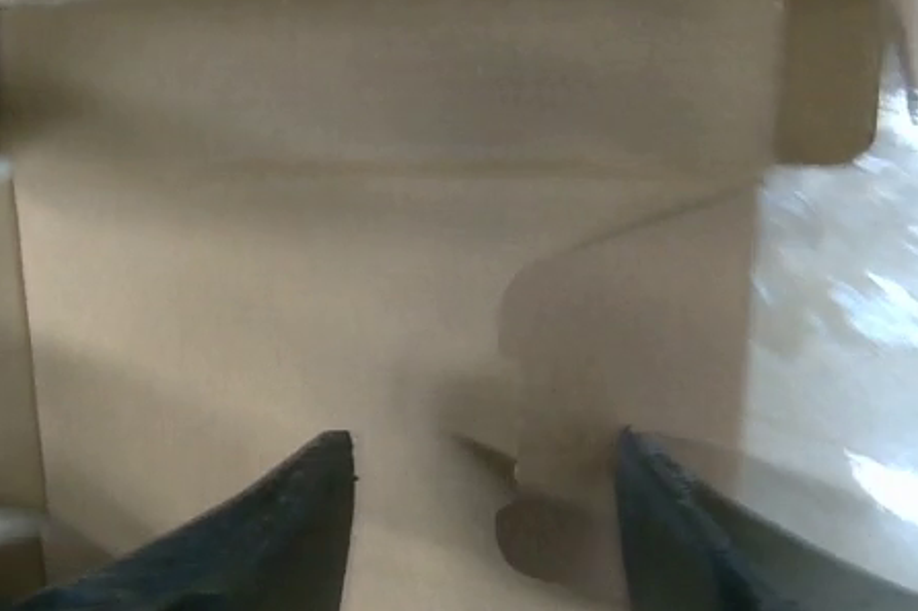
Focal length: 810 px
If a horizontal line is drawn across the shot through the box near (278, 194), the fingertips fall below it.
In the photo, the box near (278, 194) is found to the left of the gripper.
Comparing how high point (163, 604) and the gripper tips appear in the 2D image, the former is lower.
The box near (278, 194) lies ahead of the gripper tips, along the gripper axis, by 0.053 m.
